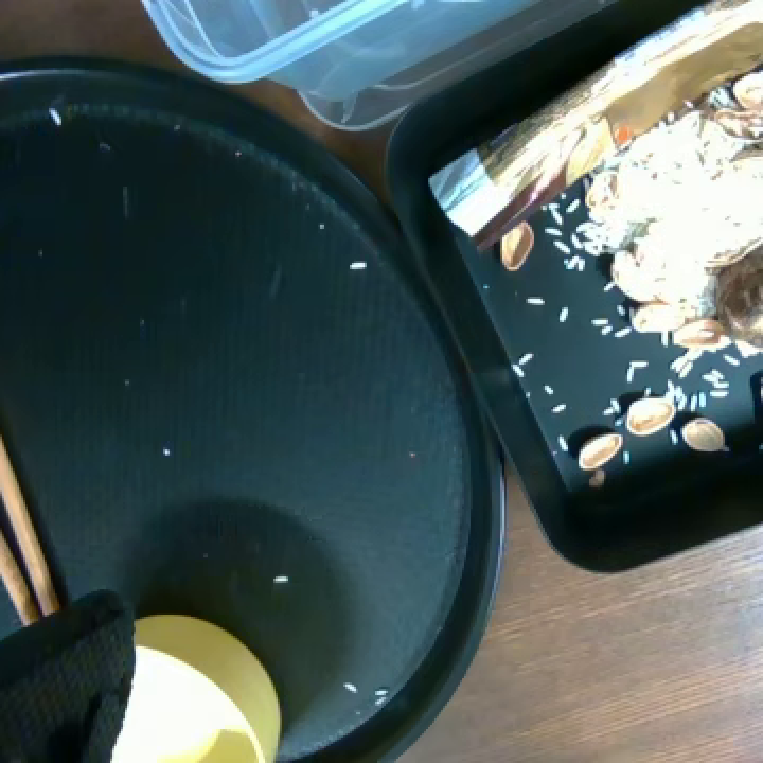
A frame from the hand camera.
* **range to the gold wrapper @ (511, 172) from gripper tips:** 19 centimetres
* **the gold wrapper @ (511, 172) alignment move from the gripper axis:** right by 2 centimetres and up by 4 centimetres
